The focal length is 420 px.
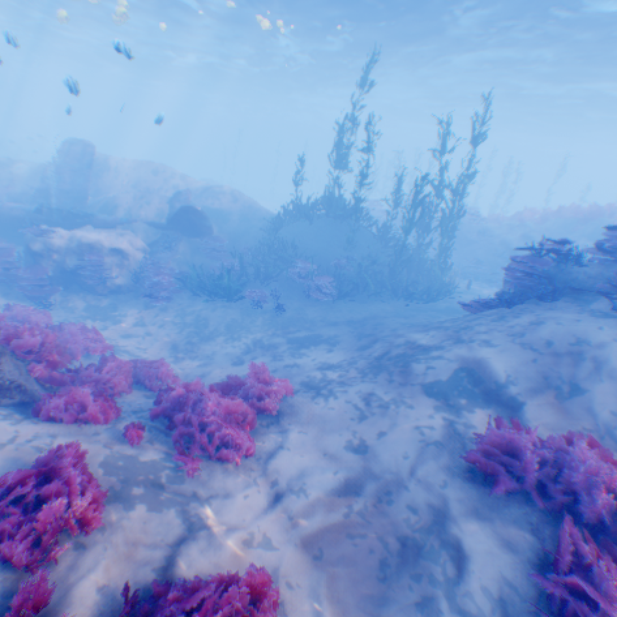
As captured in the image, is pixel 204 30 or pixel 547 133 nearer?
pixel 204 30

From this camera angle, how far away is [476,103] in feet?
142

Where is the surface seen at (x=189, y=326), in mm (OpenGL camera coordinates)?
(-4105, -635, -14009)

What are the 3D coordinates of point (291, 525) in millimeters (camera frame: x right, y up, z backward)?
(-239, -2811, -5375)

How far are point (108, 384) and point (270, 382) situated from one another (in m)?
3.32

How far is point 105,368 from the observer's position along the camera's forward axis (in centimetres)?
816

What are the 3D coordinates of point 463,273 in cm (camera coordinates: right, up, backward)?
(776, 176, -2181)

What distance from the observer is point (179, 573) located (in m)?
4.21

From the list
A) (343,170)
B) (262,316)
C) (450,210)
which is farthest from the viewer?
(343,170)

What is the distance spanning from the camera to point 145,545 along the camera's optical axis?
14.1 feet

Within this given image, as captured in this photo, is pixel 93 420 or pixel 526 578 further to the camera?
pixel 93 420

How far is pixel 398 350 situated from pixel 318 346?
2.64 m

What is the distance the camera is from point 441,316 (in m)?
13.5

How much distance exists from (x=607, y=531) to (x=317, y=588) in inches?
130

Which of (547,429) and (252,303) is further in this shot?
(252,303)

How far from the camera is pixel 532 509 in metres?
5.30

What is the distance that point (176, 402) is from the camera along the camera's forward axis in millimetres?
6897

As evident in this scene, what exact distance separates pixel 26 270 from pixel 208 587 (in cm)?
1410

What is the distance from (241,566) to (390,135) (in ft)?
283

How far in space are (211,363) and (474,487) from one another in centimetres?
775

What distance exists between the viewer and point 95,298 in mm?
14952

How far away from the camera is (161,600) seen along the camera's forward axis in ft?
12.2

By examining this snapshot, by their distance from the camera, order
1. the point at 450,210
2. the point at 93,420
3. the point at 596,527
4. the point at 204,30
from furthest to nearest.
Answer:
1. the point at 204,30
2. the point at 450,210
3. the point at 93,420
4. the point at 596,527
